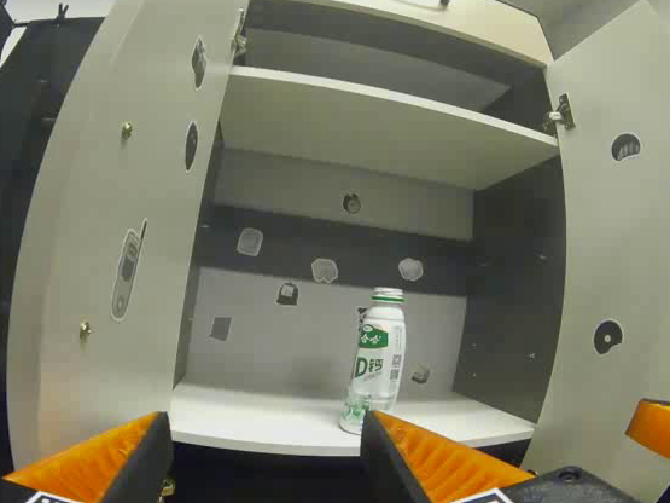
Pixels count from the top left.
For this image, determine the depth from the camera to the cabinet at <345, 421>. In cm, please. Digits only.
42.1
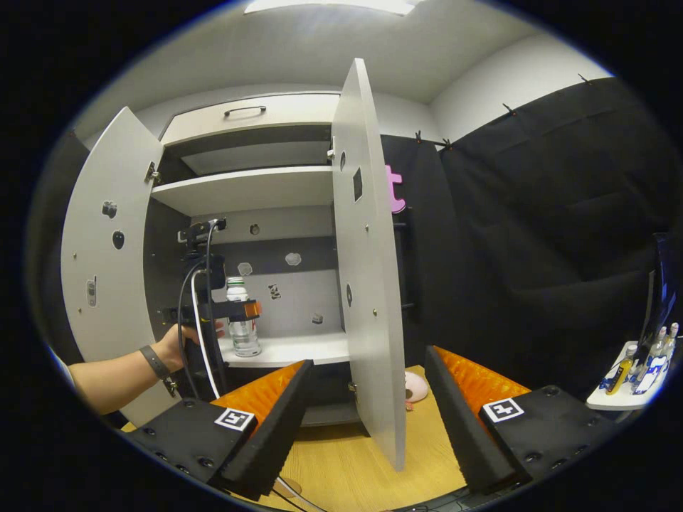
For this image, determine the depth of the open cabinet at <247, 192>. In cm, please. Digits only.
54.7
